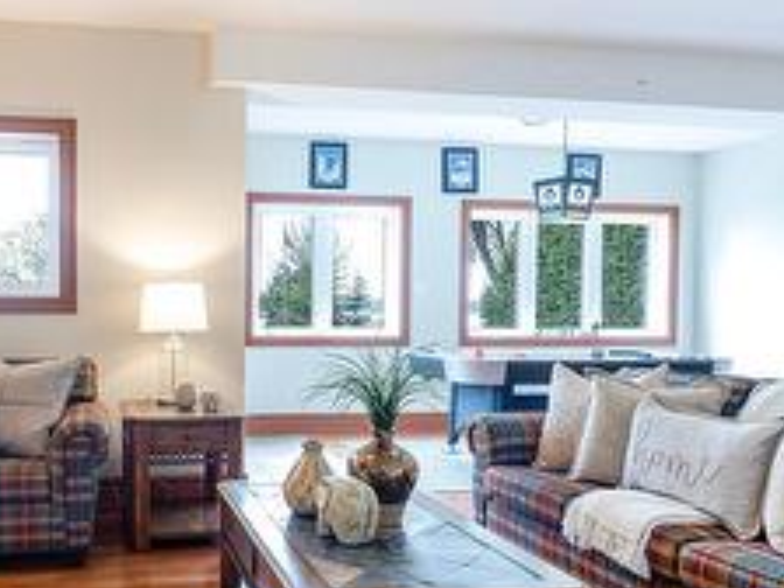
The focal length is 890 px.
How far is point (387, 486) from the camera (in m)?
2.64
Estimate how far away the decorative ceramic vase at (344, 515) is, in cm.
249.4
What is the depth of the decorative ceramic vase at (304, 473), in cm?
277.2
